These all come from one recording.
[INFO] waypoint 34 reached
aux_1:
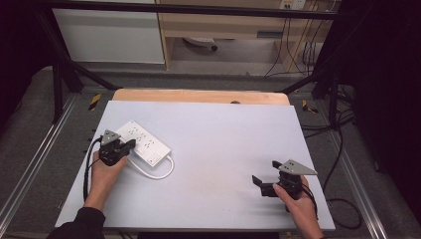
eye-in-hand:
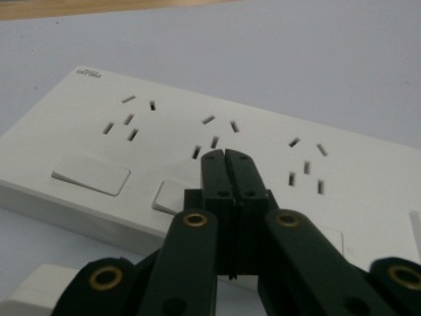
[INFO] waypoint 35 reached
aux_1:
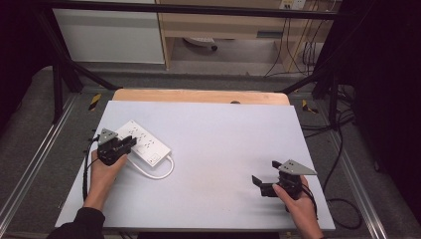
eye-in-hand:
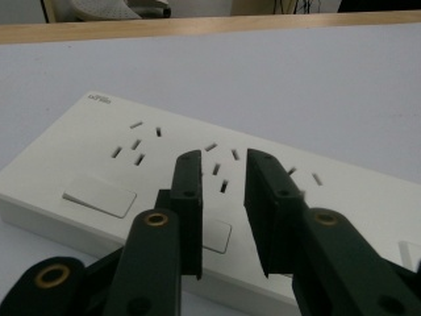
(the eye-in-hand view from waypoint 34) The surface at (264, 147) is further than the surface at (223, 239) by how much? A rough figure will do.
Approximately 6 cm
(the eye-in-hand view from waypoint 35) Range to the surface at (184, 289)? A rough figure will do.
Approximately 12 cm
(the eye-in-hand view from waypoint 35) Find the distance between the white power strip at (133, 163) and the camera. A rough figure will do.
Approximately 14 cm
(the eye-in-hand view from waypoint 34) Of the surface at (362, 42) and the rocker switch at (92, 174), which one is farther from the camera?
The surface at (362, 42)
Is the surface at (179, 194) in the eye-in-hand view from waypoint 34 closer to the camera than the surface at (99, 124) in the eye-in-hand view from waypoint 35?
Yep
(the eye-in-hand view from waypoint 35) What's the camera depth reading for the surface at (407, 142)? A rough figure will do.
Approximately 23 cm
